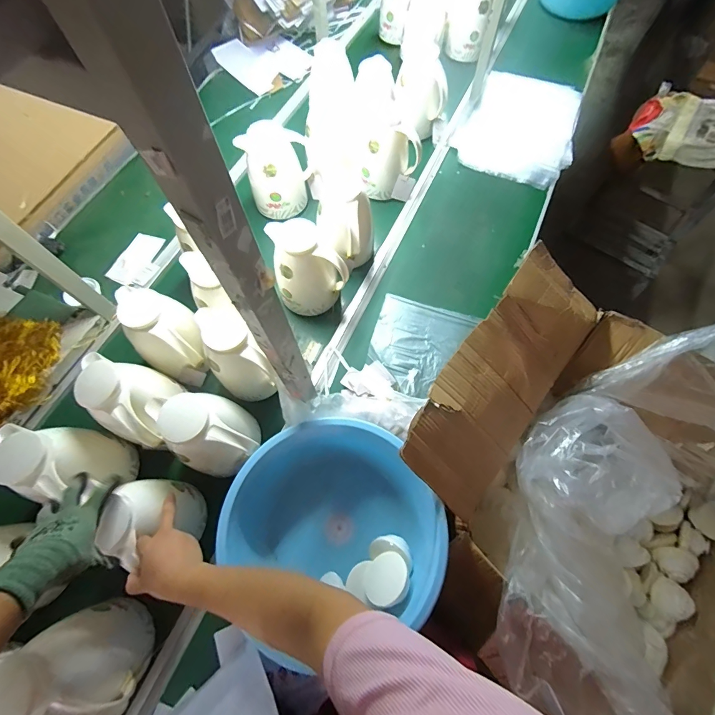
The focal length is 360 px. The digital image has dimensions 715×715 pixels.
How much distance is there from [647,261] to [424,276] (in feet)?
3.939

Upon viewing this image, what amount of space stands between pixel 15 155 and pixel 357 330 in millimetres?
878

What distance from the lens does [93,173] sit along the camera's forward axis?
44.61 inches

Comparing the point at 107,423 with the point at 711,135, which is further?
the point at 711,135

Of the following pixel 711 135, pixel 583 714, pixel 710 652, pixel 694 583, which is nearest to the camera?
pixel 583 714

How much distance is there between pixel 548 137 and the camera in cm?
115.9

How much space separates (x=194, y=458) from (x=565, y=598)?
690 millimetres

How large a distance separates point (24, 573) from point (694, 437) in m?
1.107

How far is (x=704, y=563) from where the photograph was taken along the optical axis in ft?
2.659

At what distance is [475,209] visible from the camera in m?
1.049

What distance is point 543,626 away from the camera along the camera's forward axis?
589 millimetres

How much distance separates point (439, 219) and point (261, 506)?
2.844 ft

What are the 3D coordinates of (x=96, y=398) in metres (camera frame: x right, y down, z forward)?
(-0.445, 0.070, 0.617)

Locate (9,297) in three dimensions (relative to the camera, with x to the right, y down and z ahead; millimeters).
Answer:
(-914, -156, 952)

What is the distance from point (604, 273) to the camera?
1588 millimetres

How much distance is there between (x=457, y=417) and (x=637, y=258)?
1.462 meters

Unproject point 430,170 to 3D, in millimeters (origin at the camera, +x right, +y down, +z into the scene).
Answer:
(225, -577, 1120)

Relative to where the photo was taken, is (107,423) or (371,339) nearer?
(107,423)

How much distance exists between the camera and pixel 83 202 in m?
1.098

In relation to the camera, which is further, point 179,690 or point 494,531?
point 494,531

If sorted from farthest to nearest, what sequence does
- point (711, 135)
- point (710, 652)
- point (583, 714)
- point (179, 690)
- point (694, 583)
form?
point (711, 135) > point (694, 583) > point (710, 652) > point (179, 690) > point (583, 714)

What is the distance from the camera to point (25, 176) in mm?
886

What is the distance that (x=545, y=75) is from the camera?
1.689 meters
